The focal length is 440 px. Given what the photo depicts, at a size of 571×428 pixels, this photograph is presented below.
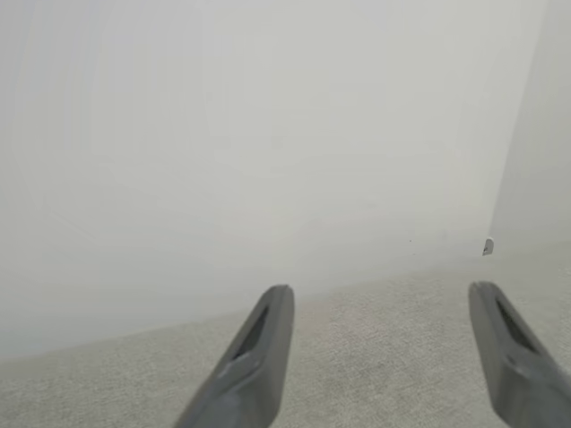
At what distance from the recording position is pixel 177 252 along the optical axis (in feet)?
1.555

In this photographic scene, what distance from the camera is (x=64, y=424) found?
269 millimetres

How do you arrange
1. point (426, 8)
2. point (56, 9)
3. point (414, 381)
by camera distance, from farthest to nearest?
1. point (426, 8)
2. point (56, 9)
3. point (414, 381)

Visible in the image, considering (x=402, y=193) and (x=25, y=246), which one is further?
(x=402, y=193)

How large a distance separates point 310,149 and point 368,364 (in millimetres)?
271

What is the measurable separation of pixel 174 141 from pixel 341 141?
178mm

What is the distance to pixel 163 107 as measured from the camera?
0.420 m

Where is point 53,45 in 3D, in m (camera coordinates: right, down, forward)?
(-0.169, -0.126, 0.371)

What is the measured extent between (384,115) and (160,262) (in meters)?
0.293

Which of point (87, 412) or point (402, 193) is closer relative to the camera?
point (87, 412)

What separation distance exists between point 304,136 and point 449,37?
0.221 m

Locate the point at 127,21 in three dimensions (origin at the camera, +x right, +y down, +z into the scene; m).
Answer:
(-0.121, -0.151, 0.382)

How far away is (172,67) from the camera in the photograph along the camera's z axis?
1.343ft

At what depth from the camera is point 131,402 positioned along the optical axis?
0.918ft

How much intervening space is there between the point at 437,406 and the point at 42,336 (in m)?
0.367

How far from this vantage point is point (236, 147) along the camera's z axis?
46.0 centimetres

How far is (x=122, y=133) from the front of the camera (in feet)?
1.362

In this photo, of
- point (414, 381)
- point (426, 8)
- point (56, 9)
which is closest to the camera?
point (414, 381)

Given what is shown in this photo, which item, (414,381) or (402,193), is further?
(402,193)

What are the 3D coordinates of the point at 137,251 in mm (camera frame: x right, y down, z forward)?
(-137, 36, 457)

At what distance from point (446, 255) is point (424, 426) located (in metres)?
0.463

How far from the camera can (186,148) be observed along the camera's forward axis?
44.1 cm

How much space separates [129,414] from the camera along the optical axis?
10.69 inches
